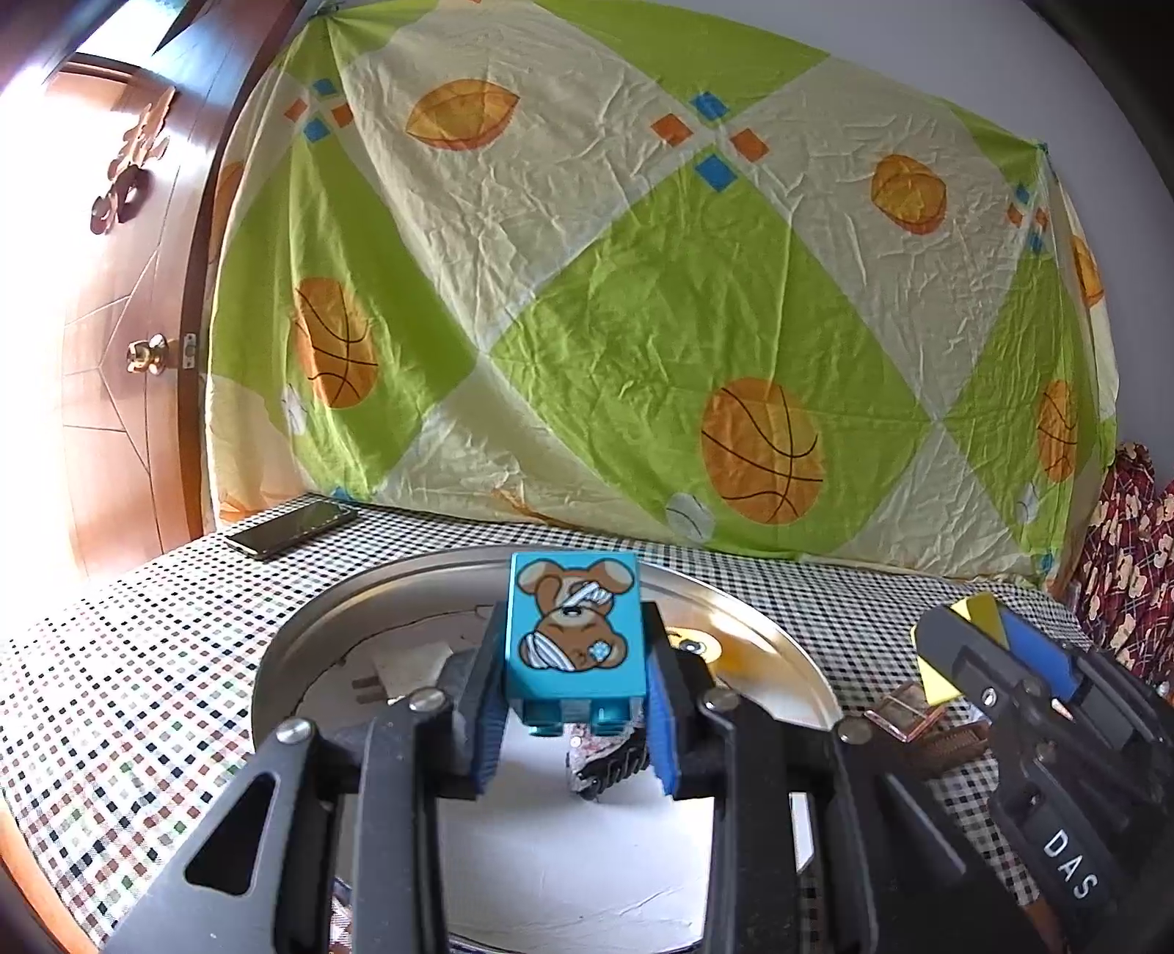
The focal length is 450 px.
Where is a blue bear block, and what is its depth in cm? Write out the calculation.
Position in the image: (574, 632)
Opposite edges: (506, 639), (644, 643)
Span in pixels = √((644 - 506)² + (643 - 639)²) = 138 px
True span ≈ 3.1 cm
Distance from the camera = focal length × true span / span in pixels = 450 × 3.1 / 138 = 10.1 cm
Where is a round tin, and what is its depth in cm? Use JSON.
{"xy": [309, 646], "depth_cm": 20.2}
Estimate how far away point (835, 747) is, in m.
0.06
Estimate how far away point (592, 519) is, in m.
0.53
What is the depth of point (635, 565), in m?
0.11
